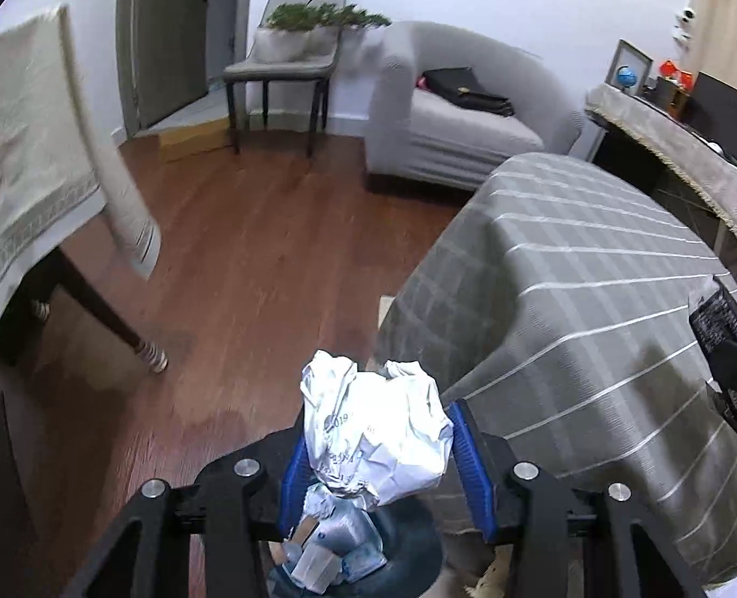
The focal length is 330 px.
Tell me the distance from the viewpoint to the crumpled white paper wad at pixel (375, 439).
(A) 9 cm
(B) 14 cm
(C) 5 cm
(D) 3 cm
-> (A) 9 cm
What is the depth value of the spot at pixel (590, 221)?
(A) 69 cm
(B) 40 cm
(C) 117 cm
(D) 23 cm
-> (D) 23 cm
Which of these is closer to the viewer: the spot at pixel (566, 387) or the spot at pixel (179, 407)?
(A) the spot at pixel (566, 387)
(B) the spot at pixel (179, 407)
-> (A) the spot at pixel (566, 387)
The spot at pixel (345, 47) vs the spot at pixel (595, 230), which is nearer the lens?
(A) the spot at pixel (595, 230)
(B) the spot at pixel (345, 47)
-> (A) the spot at pixel (595, 230)
I'd like to know the distance between the spot at pixel (418, 385) and the spot at pixel (590, 221).
(A) 40 cm
(B) 24 cm
-> (B) 24 cm
between the spot at pixel (480, 178) and the spot at pixel (418, 385) which is further from camera
(A) the spot at pixel (418, 385)
(B) the spot at pixel (480, 178)
-> (B) the spot at pixel (480, 178)
Can you measure the spot at pixel (345, 47) to the spot at pixel (595, 230)?
(A) 74 cm
(B) 153 cm
-> (B) 153 cm
How far is the spot at pixel (179, 407) located from the crumpled white paper wad at pixel (375, 439)?
(A) 98 cm
(B) 66 cm
-> (B) 66 cm
